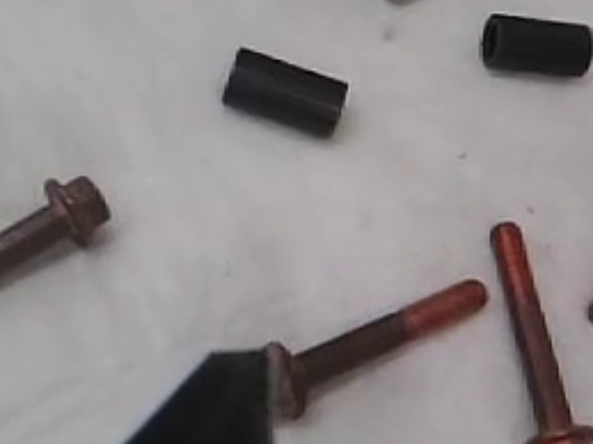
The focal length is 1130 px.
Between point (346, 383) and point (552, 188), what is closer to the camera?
point (346, 383)

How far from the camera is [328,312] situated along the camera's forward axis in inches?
12.41

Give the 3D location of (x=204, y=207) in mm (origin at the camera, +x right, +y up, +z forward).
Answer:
(-25, 4, 321)

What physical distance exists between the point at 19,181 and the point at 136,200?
3.0cm

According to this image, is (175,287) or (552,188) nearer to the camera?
(175,287)

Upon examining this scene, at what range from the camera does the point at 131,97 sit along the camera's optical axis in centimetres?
33.1

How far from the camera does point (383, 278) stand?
0.323m

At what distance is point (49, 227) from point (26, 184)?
0.063ft

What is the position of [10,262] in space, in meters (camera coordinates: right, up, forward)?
(-0.071, -0.009, 0.300)

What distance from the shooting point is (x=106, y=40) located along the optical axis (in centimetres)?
33.7

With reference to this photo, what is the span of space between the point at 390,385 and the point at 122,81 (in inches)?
4.56

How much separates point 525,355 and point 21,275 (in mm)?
136

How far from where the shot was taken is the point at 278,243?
0.321 metres

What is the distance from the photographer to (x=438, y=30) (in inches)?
14.29

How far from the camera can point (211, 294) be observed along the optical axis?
1.020 ft

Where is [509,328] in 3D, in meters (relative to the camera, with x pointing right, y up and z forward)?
(0.061, -0.031, 0.324)

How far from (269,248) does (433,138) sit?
65mm

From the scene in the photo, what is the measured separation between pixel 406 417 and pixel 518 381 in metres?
0.035

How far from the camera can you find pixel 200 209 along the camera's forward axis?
0.321 meters

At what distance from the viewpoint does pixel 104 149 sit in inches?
12.69
